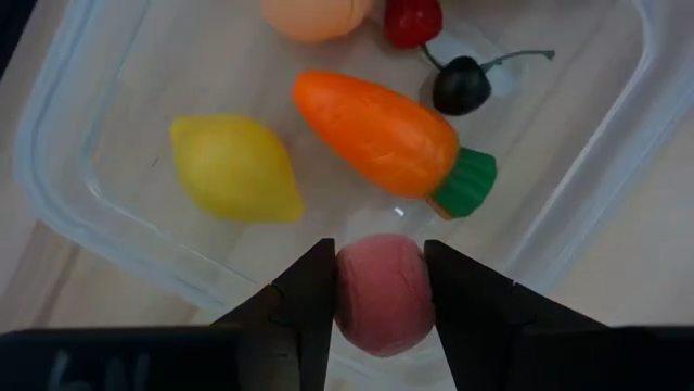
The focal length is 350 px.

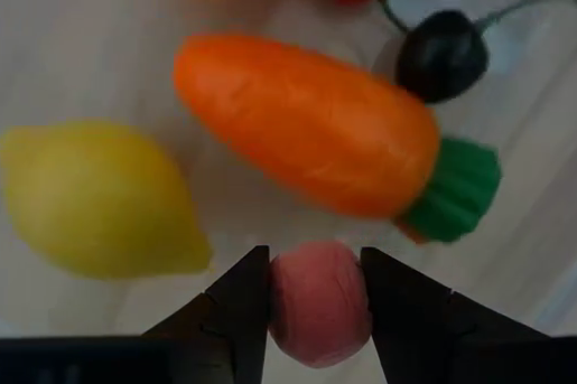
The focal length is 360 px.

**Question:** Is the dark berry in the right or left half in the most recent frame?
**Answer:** right

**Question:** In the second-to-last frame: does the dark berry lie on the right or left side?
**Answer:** right

